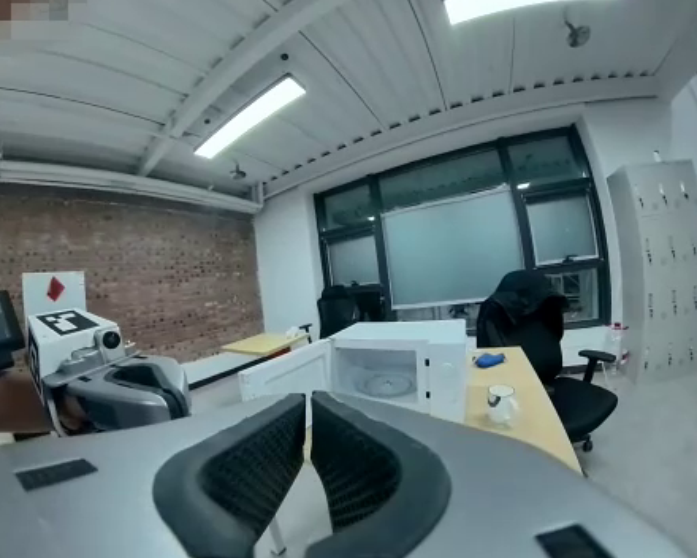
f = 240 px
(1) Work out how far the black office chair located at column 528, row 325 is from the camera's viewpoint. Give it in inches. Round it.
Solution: 47 in
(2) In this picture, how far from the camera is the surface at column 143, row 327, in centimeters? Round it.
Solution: 203 cm
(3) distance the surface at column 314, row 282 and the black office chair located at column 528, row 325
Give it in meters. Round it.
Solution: 2.44 m
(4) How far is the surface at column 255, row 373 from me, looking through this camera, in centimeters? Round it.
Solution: 52 cm
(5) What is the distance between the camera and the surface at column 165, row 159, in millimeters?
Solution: 2034 mm
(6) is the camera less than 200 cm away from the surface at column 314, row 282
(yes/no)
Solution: no
